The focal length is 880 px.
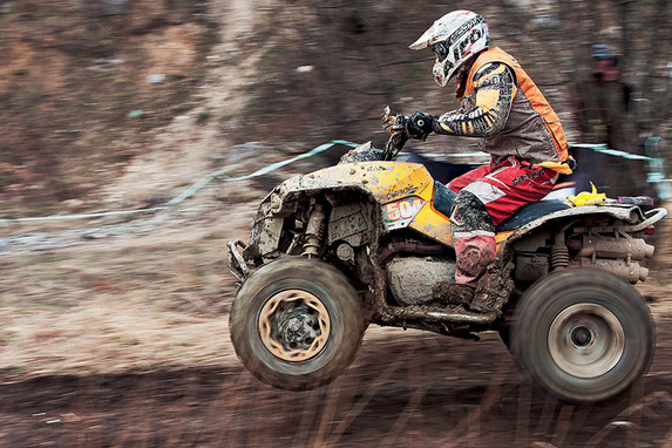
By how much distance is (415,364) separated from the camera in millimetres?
6625

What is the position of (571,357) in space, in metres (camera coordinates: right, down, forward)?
(1.40, 0.79, 5.22)

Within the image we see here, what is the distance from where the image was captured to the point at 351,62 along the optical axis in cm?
1030

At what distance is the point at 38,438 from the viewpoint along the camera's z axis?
18.0 feet

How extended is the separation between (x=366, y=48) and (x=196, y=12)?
36.8 feet

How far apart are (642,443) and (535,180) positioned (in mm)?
1699

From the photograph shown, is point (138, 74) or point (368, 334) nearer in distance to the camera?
point (368, 334)

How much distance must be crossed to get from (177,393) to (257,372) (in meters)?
1.24

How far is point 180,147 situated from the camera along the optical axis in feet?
56.8

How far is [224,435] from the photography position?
17.3ft

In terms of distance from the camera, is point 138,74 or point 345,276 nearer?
point 345,276

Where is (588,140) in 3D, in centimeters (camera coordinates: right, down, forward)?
(271, -90, 941)

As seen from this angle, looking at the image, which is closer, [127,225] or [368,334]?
[368,334]

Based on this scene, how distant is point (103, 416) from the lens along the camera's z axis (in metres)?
5.83

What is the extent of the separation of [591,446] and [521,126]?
1983 millimetres

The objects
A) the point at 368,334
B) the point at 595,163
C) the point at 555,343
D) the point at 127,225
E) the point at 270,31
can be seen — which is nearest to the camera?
the point at 555,343

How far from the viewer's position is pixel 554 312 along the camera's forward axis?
201 inches

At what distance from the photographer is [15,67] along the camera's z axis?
65.5 feet

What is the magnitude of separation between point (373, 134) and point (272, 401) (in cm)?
516

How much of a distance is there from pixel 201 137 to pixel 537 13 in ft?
28.7

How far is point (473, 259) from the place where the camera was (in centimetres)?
534

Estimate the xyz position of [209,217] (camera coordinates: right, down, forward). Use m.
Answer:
(-1.94, -0.10, 13.57)

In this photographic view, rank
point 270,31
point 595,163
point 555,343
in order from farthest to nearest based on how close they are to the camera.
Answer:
point 270,31
point 595,163
point 555,343
